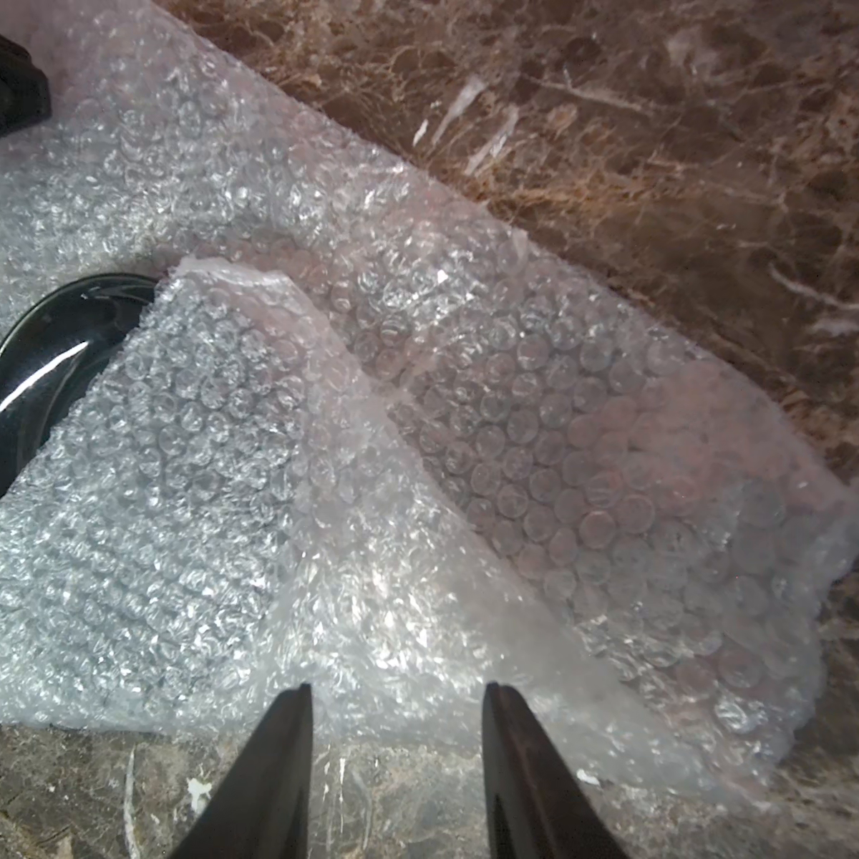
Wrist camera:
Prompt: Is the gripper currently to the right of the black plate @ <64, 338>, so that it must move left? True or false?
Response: True

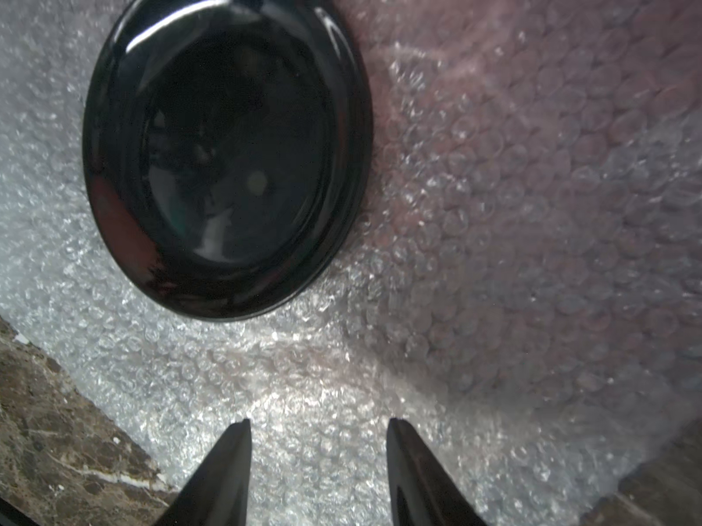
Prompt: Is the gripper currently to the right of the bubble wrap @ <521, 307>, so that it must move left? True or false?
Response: False

